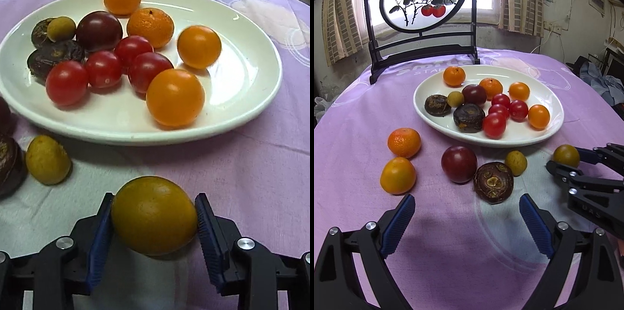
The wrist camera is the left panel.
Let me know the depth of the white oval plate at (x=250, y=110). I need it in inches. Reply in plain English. The white oval plate at (x=250, y=110) sits 5.1 inches from the camera.
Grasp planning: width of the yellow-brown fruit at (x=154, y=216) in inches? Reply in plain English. The width of the yellow-brown fruit at (x=154, y=216) is 1.4 inches.
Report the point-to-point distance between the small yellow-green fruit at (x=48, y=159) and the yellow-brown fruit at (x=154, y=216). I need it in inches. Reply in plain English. A string stretched from the small yellow-green fruit at (x=48, y=159) to the yellow-brown fruit at (x=154, y=216) would measure 2.7 inches.
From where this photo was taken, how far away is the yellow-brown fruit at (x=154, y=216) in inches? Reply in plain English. The range from the camera to the yellow-brown fruit at (x=154, y=216) is 3.6 inches.
